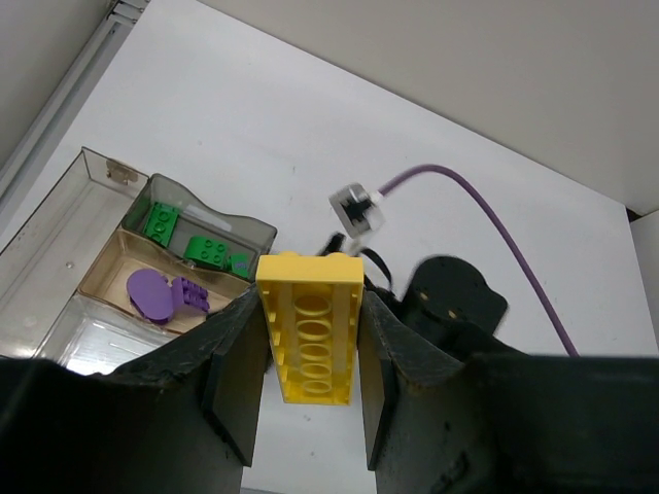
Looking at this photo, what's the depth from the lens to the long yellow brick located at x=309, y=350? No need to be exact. 0.15 m
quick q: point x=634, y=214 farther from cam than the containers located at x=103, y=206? yes
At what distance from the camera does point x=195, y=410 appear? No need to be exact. 0.07 m
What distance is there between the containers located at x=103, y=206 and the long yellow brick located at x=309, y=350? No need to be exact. 0.45 m
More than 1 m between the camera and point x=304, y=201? no
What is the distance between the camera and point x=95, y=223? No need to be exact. 0.48 m
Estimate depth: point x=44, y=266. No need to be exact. 0.44 m
